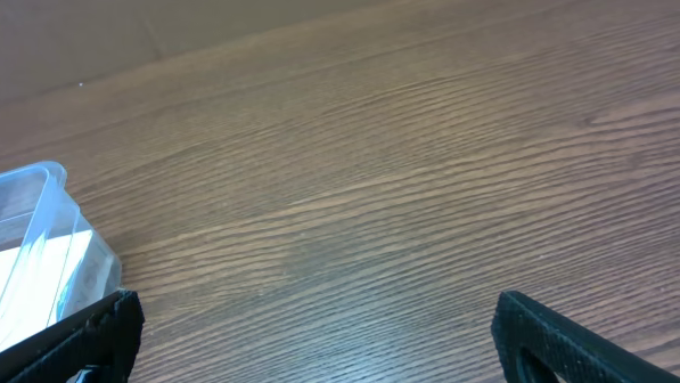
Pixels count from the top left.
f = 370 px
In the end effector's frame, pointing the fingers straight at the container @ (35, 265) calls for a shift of 186 millimeters to the left and 84 millimeters down.
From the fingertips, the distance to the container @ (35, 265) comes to 239 millimeters.
